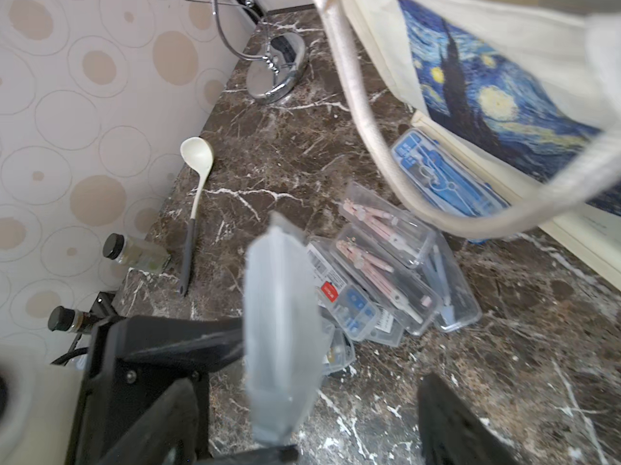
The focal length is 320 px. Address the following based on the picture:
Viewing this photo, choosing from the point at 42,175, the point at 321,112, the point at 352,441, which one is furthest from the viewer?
the point at 42,175

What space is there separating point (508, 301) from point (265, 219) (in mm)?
344

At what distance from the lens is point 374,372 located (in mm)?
361

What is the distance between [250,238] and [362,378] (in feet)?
0.865

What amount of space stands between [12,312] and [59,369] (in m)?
0.664

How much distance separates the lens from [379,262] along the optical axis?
0.361 meters

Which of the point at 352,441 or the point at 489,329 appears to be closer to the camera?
the point at 489,329

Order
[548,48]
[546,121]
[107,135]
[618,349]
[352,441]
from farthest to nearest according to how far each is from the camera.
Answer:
[107,135], [352,441], [618,349], [546,121], [548,48]

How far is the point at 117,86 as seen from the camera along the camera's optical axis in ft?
2.069

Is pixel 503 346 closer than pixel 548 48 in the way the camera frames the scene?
No

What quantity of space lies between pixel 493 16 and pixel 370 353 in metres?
0.329

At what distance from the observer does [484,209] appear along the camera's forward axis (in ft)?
1.090

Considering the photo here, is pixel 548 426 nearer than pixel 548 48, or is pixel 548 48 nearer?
pixel 548 48

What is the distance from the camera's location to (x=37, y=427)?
14.0cm

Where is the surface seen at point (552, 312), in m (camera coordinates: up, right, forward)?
(-0.064, 0.213, 0.293)

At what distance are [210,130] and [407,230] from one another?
52.6 centimetres

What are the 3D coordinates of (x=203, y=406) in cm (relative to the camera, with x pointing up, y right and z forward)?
(-9.3, -6.2, 19.3)

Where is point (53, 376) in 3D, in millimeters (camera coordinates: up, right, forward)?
(-62, -120, 153)

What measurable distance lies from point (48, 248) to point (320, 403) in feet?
2.000

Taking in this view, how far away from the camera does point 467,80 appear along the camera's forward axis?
246 millimetres

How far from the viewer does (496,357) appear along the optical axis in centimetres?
30.6

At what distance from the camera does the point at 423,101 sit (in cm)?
31.8

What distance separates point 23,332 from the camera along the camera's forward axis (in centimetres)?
65.5
